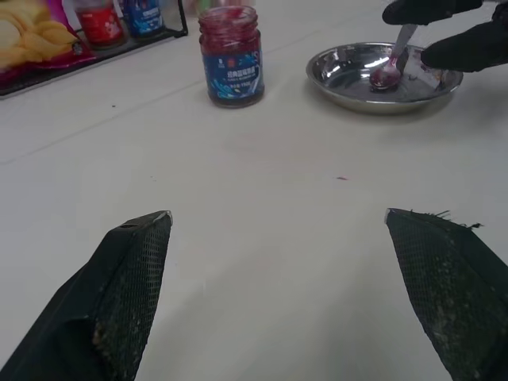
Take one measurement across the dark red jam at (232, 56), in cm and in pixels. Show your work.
Actual size ≈ 5.6 cm
Edge pixels: (203, 59), (261, 54)
Apparent size = sqrt((261 - 203)^2 + (59 - 54)^2) = 58 px
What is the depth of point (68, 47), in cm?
42.2
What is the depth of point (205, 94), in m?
0.352
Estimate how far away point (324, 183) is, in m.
0.221
